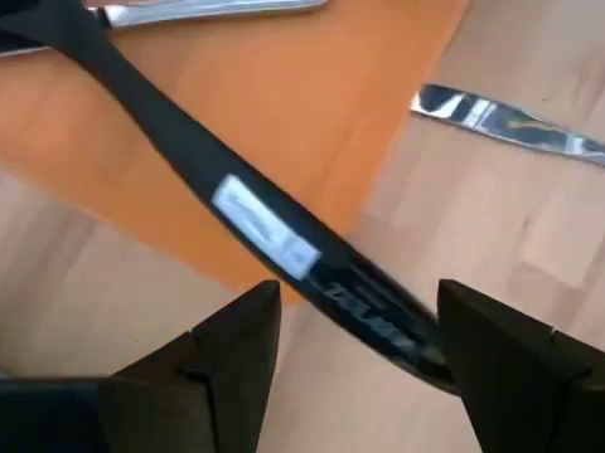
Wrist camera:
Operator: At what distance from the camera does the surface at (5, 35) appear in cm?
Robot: 19.1
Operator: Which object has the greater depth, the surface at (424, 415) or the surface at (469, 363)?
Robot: surface at (424, 415)
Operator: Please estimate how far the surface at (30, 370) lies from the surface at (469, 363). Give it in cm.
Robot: 19.9
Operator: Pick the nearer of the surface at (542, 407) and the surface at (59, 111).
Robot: surface at (542, 407)
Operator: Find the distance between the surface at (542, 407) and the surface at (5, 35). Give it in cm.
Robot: 24.4
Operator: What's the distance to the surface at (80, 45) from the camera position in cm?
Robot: 18.3
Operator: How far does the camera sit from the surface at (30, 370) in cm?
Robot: 19.4
